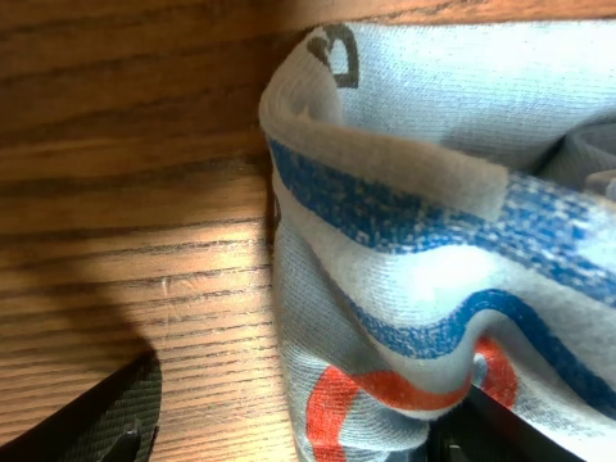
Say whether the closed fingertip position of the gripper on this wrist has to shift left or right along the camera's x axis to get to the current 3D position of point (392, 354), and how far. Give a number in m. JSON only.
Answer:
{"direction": "right", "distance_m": 0.018}

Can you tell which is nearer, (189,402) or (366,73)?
(366,73)

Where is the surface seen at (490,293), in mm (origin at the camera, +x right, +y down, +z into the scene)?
(26, 9, 61)

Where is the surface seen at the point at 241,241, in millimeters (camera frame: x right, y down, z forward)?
(-13, 2, 80)

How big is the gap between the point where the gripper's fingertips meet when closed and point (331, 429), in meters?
0.02

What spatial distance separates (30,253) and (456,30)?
0.08 meters

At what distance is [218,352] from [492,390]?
0.06m

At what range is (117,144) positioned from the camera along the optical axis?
0.214 ft

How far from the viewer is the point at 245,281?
86 mm

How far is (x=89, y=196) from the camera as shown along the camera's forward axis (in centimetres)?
6.9

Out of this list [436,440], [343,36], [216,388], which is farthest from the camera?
[216,388]

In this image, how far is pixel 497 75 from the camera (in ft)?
0.21

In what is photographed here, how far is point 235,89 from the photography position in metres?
0.06

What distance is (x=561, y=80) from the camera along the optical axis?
66mm

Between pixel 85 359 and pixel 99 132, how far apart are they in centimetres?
5.3

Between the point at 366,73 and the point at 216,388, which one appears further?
the point at 216,388

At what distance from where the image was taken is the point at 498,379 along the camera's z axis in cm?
7.5

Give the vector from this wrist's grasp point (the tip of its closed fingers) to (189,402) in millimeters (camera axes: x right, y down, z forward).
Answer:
(-25, 9, 9)

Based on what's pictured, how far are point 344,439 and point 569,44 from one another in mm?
79

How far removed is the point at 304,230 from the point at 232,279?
0.094 ft

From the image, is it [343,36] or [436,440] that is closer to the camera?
[343,36]

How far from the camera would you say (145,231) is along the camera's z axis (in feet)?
0.24

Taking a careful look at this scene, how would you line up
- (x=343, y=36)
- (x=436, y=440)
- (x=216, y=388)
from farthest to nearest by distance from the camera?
(x=216, y=388), (x=436, y=440), (x=343, y=36)

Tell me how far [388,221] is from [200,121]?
0.111 feet

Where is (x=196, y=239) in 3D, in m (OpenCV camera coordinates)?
(-0.021, 0.002, 0.078)

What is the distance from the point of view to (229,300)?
0.289 ft
